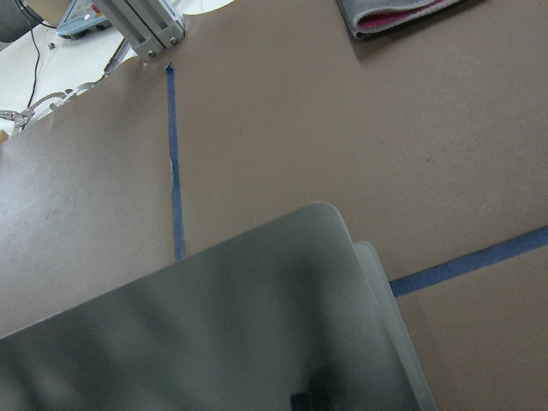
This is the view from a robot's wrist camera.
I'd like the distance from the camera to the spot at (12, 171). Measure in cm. ~53 centimeters.
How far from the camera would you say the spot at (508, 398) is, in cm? ~19 centimeters.
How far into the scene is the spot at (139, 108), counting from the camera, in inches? ~18 inches.
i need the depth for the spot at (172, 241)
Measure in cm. ~34 centimeters.
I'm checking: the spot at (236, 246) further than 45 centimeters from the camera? No.
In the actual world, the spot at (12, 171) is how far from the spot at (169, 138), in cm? ~27 centimeters.
